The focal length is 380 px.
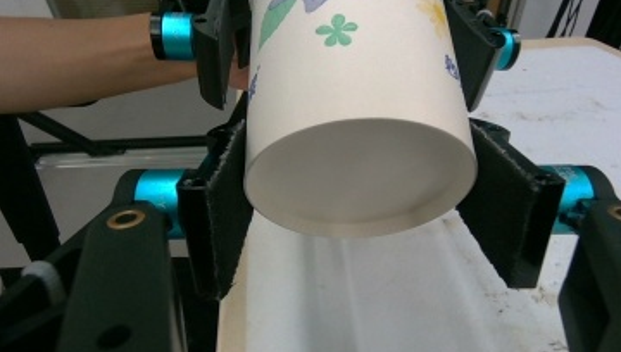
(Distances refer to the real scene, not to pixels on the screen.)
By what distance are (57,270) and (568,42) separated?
67.9 cm

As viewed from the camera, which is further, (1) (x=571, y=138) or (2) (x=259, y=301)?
(1) (x=571, y=138)

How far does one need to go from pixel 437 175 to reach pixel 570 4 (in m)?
1.404

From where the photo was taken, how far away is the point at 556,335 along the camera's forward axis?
0.197m

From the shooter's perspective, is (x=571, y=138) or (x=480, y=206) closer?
(x=480, y=206)

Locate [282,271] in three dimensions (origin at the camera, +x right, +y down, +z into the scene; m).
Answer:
(-0.018, 0.061, 0.240)

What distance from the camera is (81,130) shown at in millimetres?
1629

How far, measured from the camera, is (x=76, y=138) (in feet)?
4.532

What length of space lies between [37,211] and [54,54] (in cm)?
25.9

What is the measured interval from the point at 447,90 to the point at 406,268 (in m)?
0.182

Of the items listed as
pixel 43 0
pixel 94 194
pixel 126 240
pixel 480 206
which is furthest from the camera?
pixel 43 0

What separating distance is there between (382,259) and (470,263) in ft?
0.183

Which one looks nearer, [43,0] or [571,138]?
[571,138]

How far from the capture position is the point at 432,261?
0.785 feet

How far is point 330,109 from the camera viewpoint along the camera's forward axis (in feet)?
0.218

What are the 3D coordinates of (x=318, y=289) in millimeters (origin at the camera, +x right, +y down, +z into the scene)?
(5, 68, 228)

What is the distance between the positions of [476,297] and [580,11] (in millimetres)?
1356

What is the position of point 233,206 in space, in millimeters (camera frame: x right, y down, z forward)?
(-17, 7, 84)

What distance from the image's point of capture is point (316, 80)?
0.229 feet

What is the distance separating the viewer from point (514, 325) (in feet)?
0.665

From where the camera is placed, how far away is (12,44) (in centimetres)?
32.5

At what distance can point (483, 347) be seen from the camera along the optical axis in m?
0.194

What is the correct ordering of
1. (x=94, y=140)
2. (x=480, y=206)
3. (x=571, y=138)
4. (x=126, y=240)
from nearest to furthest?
(x=126, y=240), (x=480, y=206), (x=571, y=138), (x=94, y=140)
